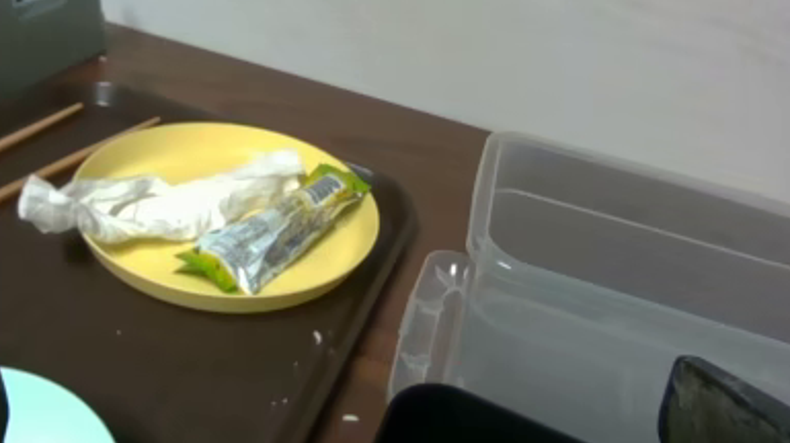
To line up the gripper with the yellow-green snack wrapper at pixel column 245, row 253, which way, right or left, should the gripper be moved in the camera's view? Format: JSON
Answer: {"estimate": "left"}
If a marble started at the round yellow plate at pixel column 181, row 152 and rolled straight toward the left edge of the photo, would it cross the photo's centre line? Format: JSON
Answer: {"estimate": "no"}
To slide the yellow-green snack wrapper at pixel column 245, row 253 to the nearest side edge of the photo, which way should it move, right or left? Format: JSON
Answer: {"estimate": "left"}
